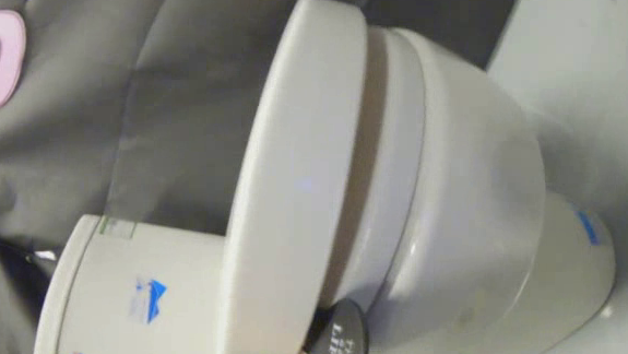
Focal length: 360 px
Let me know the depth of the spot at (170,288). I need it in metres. 0.461 m.
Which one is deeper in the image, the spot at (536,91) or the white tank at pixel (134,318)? The spot at (536,91).
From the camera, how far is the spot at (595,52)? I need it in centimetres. 37.0 cm.
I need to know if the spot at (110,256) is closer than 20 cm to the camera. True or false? False.
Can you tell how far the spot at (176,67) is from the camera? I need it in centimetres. 61.4 cm.
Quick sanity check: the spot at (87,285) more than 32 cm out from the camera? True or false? True.
